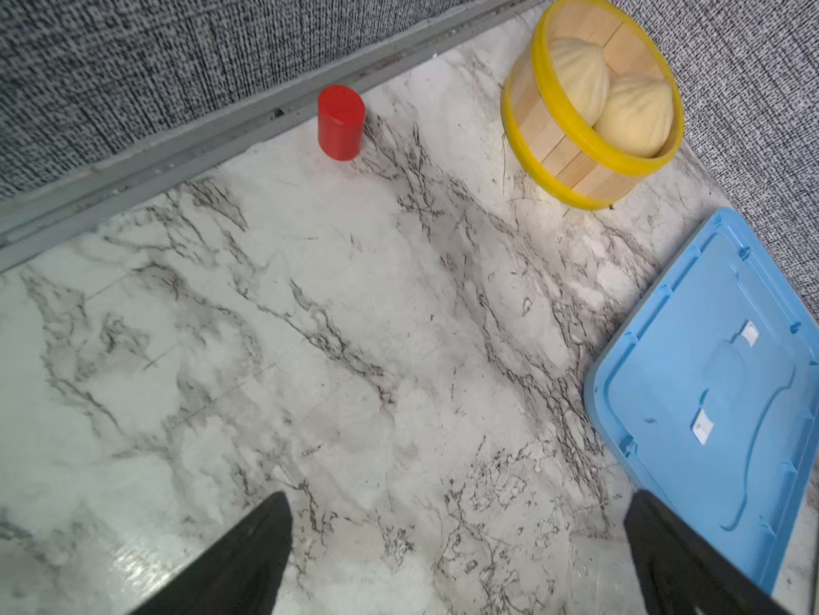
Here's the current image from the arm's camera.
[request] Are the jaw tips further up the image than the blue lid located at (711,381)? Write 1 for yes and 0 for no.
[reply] 0.
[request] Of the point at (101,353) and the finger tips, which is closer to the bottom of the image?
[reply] The finger tips.
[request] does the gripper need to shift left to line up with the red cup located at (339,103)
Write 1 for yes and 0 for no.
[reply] 1
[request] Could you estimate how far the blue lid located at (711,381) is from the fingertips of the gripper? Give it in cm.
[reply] 35.6 centimeters.
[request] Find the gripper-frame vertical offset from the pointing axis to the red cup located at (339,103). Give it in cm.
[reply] 10.3 centimeters up.
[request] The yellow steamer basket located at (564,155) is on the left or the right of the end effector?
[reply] Right.
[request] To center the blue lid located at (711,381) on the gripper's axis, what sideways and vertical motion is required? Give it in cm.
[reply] 25.6 centimeters right; 12.1 centimeters down.
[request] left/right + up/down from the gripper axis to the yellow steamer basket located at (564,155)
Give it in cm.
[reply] 9.4 centimeters right; 7.1 centimeters up.
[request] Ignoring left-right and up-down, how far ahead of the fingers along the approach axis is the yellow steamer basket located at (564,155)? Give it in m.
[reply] 0.254 meters.
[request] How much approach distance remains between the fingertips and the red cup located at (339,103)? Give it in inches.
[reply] 7.8 inches.
